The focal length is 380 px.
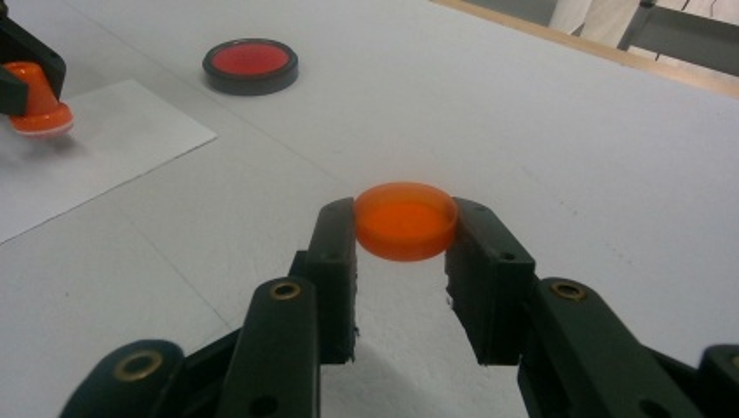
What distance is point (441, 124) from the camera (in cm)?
25.6

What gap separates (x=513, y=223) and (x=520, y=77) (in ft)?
0.56

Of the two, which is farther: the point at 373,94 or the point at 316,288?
the point at 373,94

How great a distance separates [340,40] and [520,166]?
0.671ft

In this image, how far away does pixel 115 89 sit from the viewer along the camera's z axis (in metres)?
0.26

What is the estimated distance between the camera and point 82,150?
0.21m

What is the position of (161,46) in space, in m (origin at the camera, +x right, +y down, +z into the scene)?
(-0.172, -0.135, 0.312)

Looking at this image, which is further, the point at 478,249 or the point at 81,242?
the point at 81,242

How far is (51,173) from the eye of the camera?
201mm

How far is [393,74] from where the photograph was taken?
302 mm

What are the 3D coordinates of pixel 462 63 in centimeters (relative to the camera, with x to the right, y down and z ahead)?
(8.0, -12.4, 32.3)

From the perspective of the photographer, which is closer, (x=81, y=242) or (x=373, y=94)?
(x=81, y=242)

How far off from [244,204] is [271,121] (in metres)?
0.08

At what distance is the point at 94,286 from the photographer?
156 mm

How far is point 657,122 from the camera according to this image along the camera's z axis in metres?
0.27

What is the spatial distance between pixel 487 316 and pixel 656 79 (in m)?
0.36

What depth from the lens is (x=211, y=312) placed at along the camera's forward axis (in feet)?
0.50
